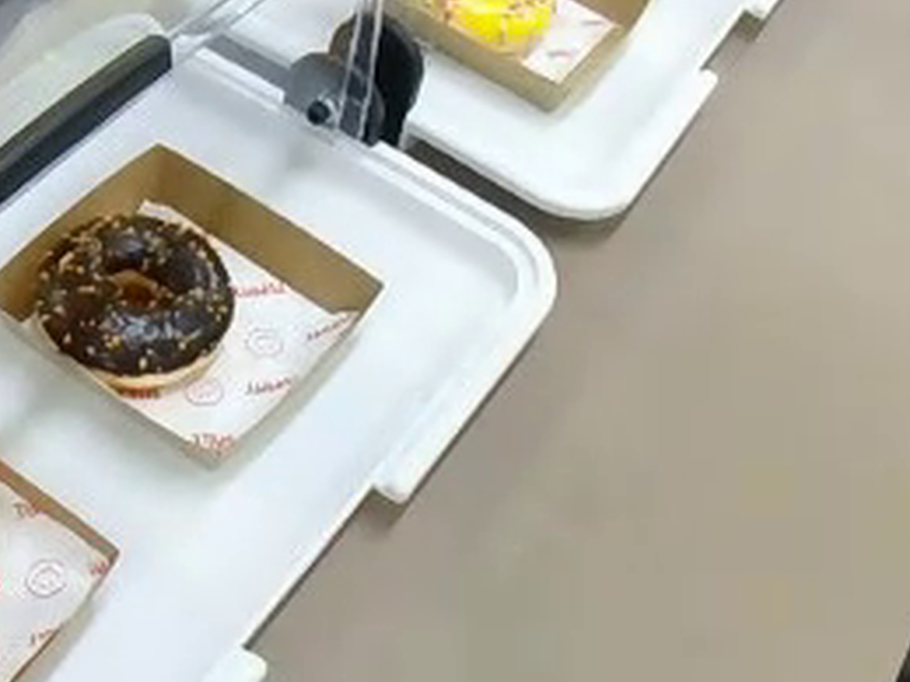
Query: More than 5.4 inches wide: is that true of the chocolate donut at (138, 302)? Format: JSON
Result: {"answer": false}
